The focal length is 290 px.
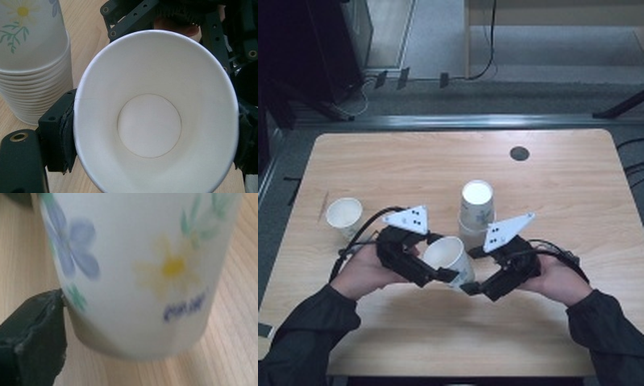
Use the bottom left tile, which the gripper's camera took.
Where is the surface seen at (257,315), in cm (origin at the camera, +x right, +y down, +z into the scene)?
(8.2, 1.6, 17.9)

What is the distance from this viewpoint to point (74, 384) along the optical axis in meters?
0.178

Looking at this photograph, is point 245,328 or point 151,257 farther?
point 245,328

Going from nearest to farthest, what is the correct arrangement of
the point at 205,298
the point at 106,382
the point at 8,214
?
the point at 205,298 < the point at 106,382 < the point at 8,214

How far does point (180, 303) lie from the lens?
87 millimetres

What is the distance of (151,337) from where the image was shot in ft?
0.301

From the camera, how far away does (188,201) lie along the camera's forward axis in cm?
6.9

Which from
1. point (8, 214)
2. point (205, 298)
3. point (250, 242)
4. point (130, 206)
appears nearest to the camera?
point (130, 206)

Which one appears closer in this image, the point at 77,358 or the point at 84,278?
the point at 84,278

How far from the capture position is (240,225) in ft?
0.725

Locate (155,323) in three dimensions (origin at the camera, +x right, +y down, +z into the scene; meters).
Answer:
(0.008, 0.010, 0.089)

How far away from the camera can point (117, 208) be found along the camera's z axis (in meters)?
0.070

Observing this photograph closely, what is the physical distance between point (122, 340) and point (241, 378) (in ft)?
0.329

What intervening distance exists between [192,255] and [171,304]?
0.053 ft

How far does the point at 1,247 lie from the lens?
25.7 cm

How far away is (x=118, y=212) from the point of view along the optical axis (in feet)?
0.230

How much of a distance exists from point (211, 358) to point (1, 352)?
13.4 cm

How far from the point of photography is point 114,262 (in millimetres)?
78

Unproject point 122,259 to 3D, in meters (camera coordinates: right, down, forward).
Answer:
(-0.002, -0.008, 0.077)

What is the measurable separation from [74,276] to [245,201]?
7.77 inches

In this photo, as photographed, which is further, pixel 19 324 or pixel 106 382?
pixel 106 382

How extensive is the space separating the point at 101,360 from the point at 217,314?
0.265 ft
